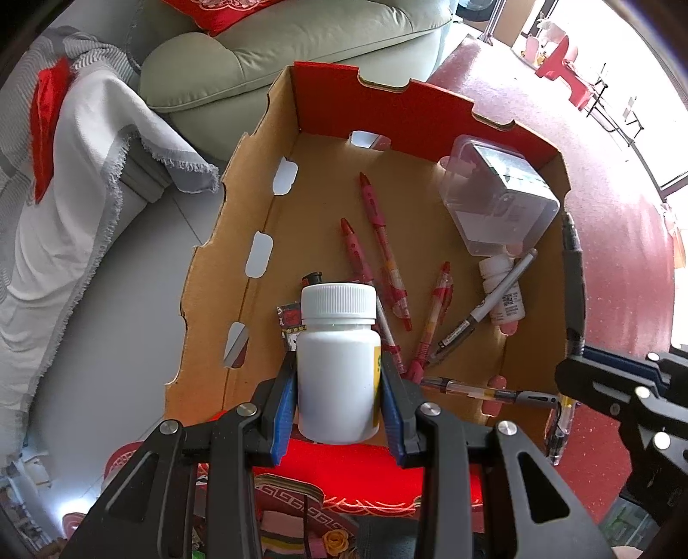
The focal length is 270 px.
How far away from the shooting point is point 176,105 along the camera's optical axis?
38.1 centimetres

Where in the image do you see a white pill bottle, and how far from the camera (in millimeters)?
[338,366], 90 millimeters

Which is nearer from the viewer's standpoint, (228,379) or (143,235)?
(228,379)

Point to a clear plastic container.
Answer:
[499, 198]

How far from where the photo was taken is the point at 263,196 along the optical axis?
19.2cm

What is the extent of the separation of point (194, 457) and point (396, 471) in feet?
0.47

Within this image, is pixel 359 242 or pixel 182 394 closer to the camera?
pixel 182 394

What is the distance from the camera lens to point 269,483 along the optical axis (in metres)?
0.12

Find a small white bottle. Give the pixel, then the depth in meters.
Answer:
(506, 300), 0.177 meters

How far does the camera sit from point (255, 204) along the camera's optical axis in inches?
7.11

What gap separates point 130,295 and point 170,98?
2.216 ft

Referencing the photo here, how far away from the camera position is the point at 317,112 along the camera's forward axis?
0.19m

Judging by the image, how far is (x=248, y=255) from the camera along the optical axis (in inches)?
7.56

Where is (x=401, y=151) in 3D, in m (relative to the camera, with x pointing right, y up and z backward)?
(0.061, 0.136, -0.222)

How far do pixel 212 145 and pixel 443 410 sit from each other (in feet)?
2.38

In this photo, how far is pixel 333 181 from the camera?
8.55 inches

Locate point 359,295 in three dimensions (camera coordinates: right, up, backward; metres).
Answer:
(0.008, -0.001, -0.098)

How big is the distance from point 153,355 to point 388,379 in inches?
35.18

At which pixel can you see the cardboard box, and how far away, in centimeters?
(258,181), 17.3 centimeters

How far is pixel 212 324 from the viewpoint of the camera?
6.07 inches

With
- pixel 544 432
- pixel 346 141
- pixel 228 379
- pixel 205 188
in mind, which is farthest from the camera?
pixel 205 188
